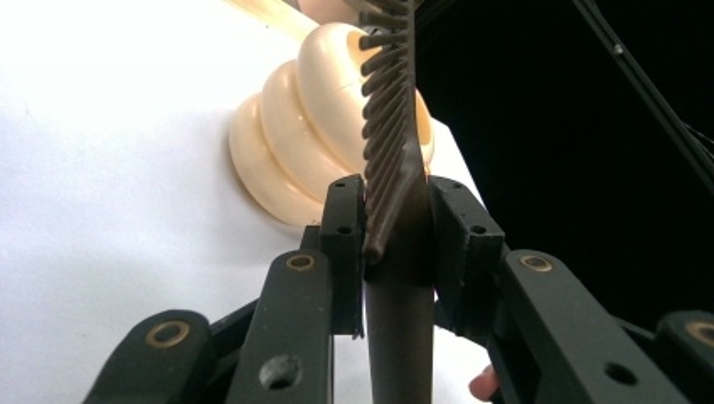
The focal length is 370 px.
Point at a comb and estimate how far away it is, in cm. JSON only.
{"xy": [394, 179], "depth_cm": 8.6}
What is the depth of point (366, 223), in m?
0.087
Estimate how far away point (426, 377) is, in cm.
9.8
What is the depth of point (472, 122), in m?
1.349
